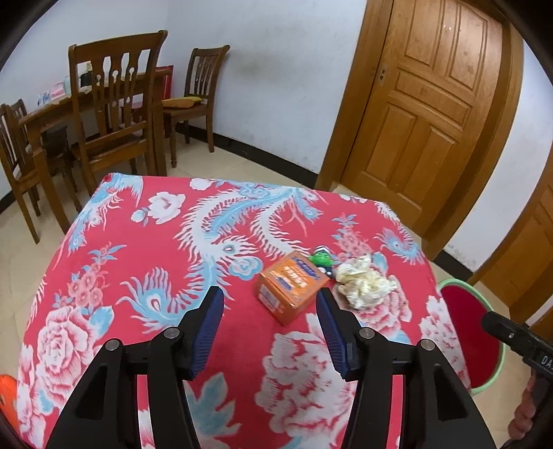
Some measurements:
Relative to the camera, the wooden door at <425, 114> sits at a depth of 0.920 m.
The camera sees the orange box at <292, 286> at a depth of 0.175 m.
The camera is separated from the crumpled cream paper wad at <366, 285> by 0.196 m.
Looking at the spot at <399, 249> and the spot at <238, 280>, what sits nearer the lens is the spot at <238, 280>.
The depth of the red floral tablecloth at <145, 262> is 0.213 m.
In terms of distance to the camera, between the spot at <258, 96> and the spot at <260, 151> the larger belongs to the spot at <260, 151>.
